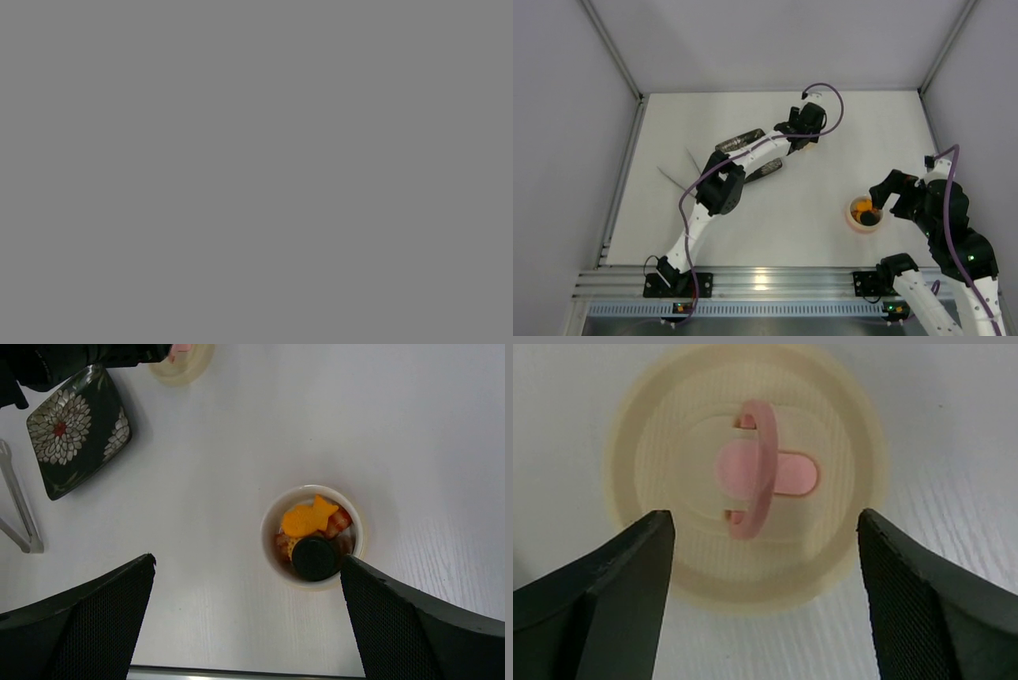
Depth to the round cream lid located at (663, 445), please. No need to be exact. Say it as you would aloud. Twenty centimetres
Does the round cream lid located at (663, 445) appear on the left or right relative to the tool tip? Left
